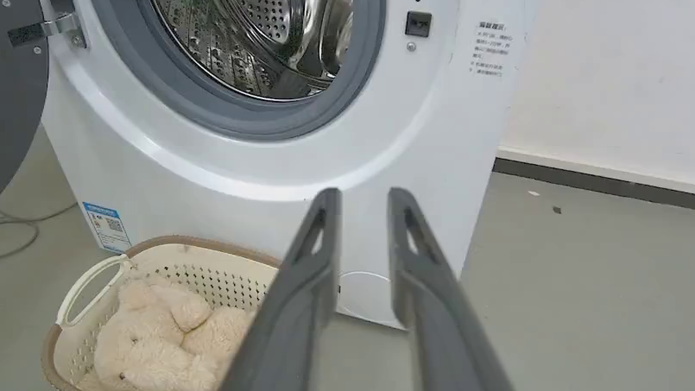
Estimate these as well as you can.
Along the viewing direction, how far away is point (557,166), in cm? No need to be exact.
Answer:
About 97 centimetres
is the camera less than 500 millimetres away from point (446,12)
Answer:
Yes
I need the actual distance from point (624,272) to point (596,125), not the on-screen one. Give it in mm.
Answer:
About 315 millimetres
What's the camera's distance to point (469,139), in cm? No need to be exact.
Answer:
About 43 centimetres
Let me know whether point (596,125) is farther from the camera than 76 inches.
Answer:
No
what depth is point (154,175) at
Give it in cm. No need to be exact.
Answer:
About 60 centimetres
